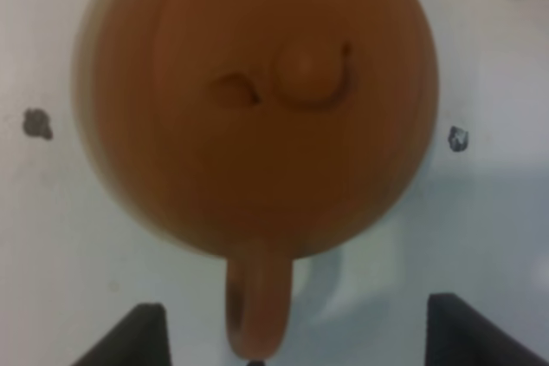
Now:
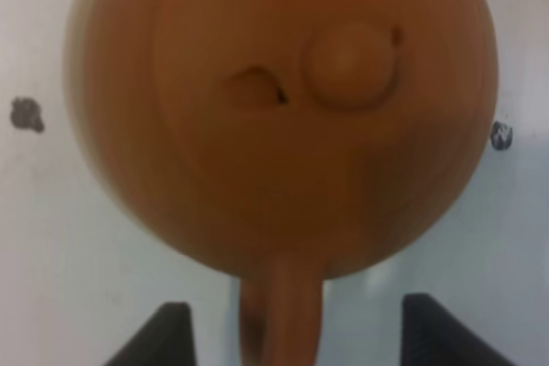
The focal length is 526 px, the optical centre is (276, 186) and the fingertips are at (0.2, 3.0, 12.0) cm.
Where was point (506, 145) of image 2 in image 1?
[462, 147]
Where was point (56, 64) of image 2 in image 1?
[64, 79]
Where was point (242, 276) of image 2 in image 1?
[228, 256]
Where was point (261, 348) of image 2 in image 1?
[241, 316]
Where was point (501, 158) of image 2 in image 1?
[458, 159]
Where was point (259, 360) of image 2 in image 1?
[239, 327]
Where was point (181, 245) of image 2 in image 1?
[175, 230]
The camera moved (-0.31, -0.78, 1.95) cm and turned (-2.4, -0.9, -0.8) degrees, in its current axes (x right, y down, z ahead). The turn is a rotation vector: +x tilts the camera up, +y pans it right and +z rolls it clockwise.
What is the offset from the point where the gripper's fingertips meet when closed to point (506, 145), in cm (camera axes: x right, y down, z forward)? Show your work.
Same point in image 1: (462, 147)
Lens distortion: small
Corrected for the turn = (462, 147) rotated by (2.4, 0.9, 0.8) degrees = (473, 127)
Disparity in x = 473 − 506 = -33 px
Pixels from centre = 473 − 276 = 197 px
Depth = (focal length × move right − pixels from centre × move ahead) / disparity = (526 × (-0.31) − 197 × 1.95) / (-33) = (-163.06 − 384.15) / (-33) = -547.21 / (-33) = 16.6 cm
Right of the camera = (x − centre x) × depth / focal length = (506 − 276) × 16.6 / 526 = 7.3 cm
Down from the camera = (y − centre y) × depth / focal length = (145 − 186) × 16.6 / 526 = -1.3 cm
Offset = (right, down, depth) − fingertips = (7.3, -1.3, 16.6) − (0.2, 3.0, 12.0) = (7.1, -4.3, 4.6) cm
Between the fingers? no
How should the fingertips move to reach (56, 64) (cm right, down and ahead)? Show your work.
Same point in image 1: (64, 79)
Lens distortion: small
Corrected for the turn = (64, 79) rotated by (2.4, 0.9, 0.8) degrees = (73, 54)
Disparity in x = 73 − 56 = 17 px
Pixels from centre = 73 − 276 = -203 px
Depth = (focal length × move right − pixels from centre × move ahead) / disparity = (526 × (-0.31) − (-203) × 1.95) / 17 = (-163.06 − (-395.85)) / 17 = 232.79 / 17 = 13.7 cm
Right of the camera ≈ -5.6 cm
Down from the camera ≈ -3.1 cm
Offset = (right, down, depth) − fingertips = (-5.6, -3.1, 13.7) − (0.2, 3.0, 12.0) = (-5.8, -6.1, 1.7) cm
Between the fingers? no
